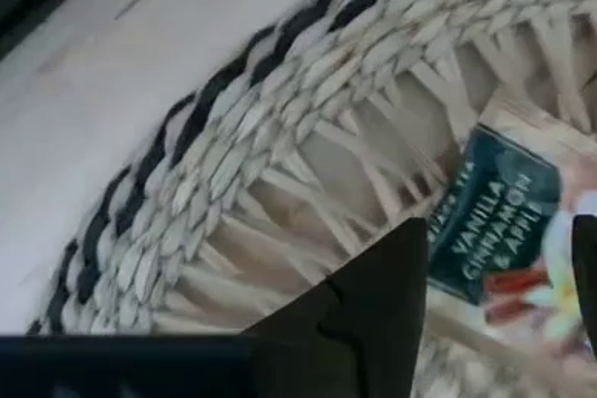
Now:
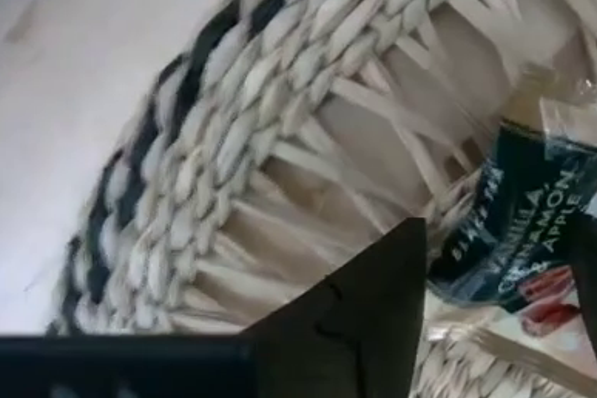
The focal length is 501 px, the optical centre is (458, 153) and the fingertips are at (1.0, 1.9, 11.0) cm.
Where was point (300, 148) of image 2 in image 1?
[283, 174]
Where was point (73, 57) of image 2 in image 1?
[96, 91]
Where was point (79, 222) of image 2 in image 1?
[77, 230]
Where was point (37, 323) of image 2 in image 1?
[22, 319]
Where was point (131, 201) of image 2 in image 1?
[131, 212]
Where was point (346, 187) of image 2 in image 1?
[318, 207]
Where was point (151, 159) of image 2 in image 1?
[156, 177]
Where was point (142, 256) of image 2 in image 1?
[133, 261]
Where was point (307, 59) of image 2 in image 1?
[297, 104]
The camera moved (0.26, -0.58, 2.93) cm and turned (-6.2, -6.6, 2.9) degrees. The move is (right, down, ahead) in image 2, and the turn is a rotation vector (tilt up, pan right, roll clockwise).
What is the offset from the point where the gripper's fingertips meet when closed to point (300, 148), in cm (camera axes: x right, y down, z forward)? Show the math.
In image 1: (283, 174)
Lens distortion: small
With the camera's turn undone = (283, 174) rotated by (6.2, 6.6, -2.9) degrees = (345, 127)
Shift in x = 345 - 300 = 45 px
Pixels from centre = 345 - 458 = -113 px
Depth = (focal length * move right - pixels from centre * move ahead) / shift = (501 * 0.26 - (-113) * 2.93) / 45 = (130.26 - (-331.09)) / 45 = 461.35 / 45 = 10.3 cm
Right of the camera = (x - centre x) * depth / focal length = (300 - 458) * 10.3 / 501 = -3.2 cm
Down from the camera = (y - centre y) * depth / focal length = (148 - 153) * 10.3 / 501 = -0.1 cm
Offset = (right, down, depth) - fingertips = (-3.2, -0.1, 10.3) - (1.0, 1.9, 11.0) = (-4.2, -2.0, -0.7) cm
If I closed now, would that point be between the fingertips? no
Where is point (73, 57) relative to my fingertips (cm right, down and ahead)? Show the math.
In image 1: (96, 91)
Lens distortion: small
With the camera's turn undone = (96, 91) rotated by (6.2, 6.6, -2.9) degrees = (169, 58)
Shift in x = 169 - 73 = 96 px
Pixels from centre = 169 - 458 = -289 px
Depth = (focal length * move right - pixels from centre * move ahead) / shift = (501 * 0.26 - (-289) * 2.93) / 96 = (130.26 - (-846.77)) / 96 = 977.03 / 96 = 10.2 cm
Right of the camera: about -8.0 cm
Down from the camera: about -2.0 cm
Offset = (right, down, depth) - fingertips = (-8.0, -2.0, 10.2) - (1.0, 1.9, 11.0) = (-9.0, -3.9, -0.8) cm
If I closed now, would that point be between the fingertips? no
